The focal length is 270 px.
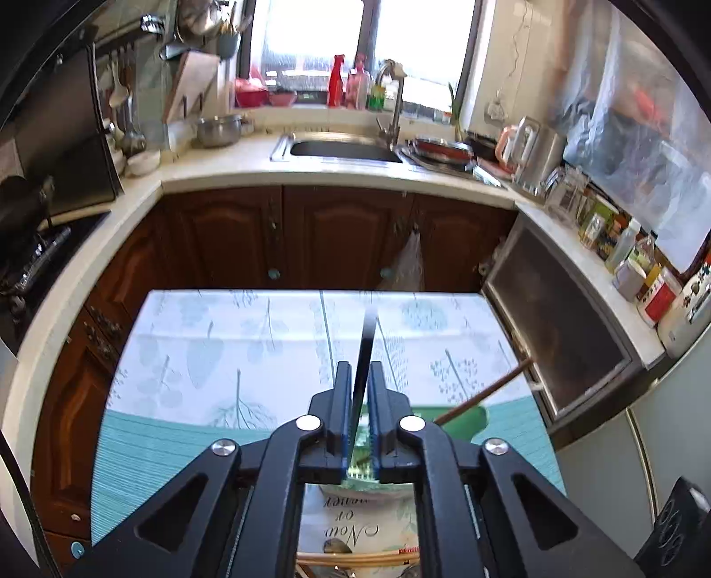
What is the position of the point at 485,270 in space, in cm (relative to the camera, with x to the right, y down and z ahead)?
(49.2, -11.6, 93.3)

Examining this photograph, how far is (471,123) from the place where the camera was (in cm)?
100.0

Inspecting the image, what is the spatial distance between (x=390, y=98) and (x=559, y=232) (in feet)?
2.886

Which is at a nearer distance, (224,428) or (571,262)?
(224,428)

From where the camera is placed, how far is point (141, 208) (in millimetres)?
467

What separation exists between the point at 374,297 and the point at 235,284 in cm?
55.1

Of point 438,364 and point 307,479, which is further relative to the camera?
point 438,364

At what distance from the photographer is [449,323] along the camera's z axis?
1.491ft

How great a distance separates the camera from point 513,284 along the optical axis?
794 mm

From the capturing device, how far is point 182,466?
0.230 m

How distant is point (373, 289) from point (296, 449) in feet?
2.896

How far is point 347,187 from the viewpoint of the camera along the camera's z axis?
67.1 cm

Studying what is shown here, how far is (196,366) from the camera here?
0.329m

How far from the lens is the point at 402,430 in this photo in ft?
0.240

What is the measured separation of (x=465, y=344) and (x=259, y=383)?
0.325m

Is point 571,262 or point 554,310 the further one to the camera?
point 554,310

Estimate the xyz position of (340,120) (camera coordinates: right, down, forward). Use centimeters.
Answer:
(-5.6, -76.9, 97.9)
